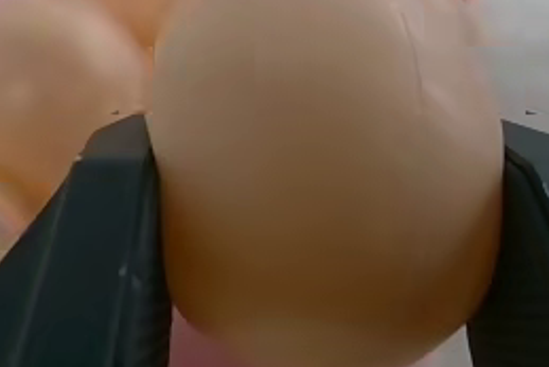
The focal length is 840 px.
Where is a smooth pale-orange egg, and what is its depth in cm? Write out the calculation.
Location: (323, 117)
Endpoints: (157, 164), (501, 164)
Size in pixels = 501 − 157 = 344 px
Actual size ≈ 3.3 cm
Depth = focal length × actual size ÷ size in pixels = 840 × 3.3 ÷ 344 = 8.1 cm
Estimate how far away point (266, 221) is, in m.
0.08
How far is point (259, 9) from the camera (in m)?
0.08
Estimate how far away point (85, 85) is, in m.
0.14
